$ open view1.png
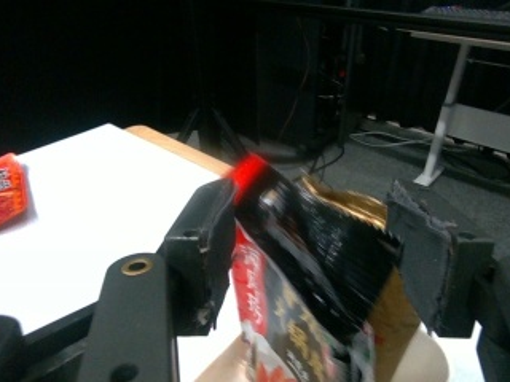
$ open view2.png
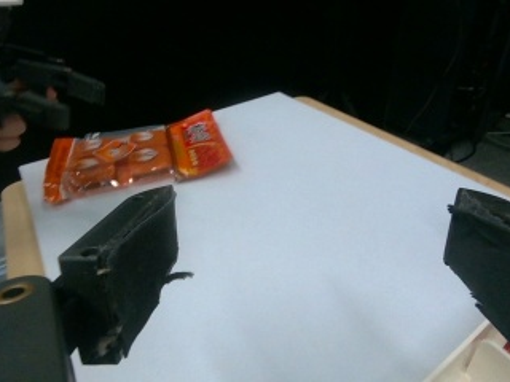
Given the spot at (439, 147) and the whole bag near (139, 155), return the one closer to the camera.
Pretty sure it's the whole bag near (139, 155).

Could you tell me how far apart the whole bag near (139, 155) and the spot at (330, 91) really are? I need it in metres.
Approximately 1.33 m.

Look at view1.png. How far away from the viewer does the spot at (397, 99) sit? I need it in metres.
About 2.07 m from the camera.

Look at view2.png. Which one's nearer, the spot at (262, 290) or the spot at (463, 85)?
The spot at (262, 290) sits closer.

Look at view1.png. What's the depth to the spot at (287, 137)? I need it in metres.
That's 1.77 m.

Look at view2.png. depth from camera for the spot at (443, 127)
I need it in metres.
The depth is 1.59 m.

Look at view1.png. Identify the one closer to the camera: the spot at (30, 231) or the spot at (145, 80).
The spot at (30, 231), by the look of it.

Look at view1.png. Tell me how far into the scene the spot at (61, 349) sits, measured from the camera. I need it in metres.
Roughly 0.07 m.

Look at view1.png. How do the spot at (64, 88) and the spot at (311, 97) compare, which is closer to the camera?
The spot at (64, 88) is closer.

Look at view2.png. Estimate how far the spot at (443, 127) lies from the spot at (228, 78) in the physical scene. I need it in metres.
1.03 m or so.

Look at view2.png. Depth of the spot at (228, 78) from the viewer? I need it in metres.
Looks like 1.38 m.

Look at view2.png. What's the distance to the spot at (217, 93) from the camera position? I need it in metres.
1.38 m or so.

